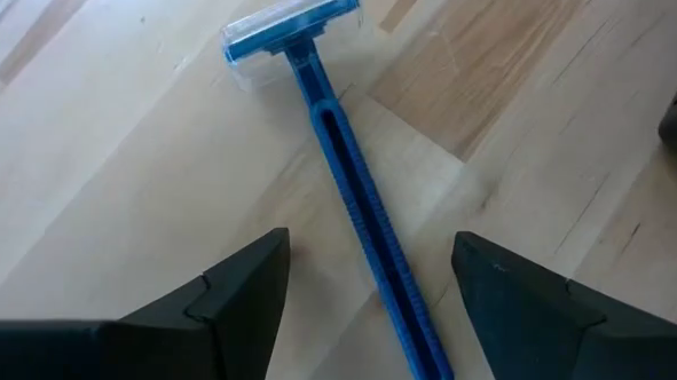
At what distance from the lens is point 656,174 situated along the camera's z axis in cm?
10.9

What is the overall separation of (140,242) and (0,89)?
69 millimetres

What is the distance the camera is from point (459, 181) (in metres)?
0.11

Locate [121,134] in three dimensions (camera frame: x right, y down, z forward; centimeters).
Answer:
(-6.7, -1.7, 11.4)

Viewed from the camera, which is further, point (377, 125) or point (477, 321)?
point (377, 125)

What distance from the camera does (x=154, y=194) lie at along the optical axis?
11.1cm

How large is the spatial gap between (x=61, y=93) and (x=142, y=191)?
0.04 metres

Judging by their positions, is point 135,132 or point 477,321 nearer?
point 477,321

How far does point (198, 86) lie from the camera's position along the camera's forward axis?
0.380ft

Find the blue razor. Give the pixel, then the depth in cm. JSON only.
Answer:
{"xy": [349, 197], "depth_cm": 10.7}

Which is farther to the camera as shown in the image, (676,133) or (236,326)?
(676,133)

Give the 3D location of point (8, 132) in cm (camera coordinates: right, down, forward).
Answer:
(-10.3, -1.8, 11.5)

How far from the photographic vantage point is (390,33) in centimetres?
11.7

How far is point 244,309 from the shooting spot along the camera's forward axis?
2.76 inches

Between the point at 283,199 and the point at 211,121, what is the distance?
0.03 m

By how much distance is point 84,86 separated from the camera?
117 millimetres

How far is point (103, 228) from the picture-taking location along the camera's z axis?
0.362 feet

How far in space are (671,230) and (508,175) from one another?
1.94 inches
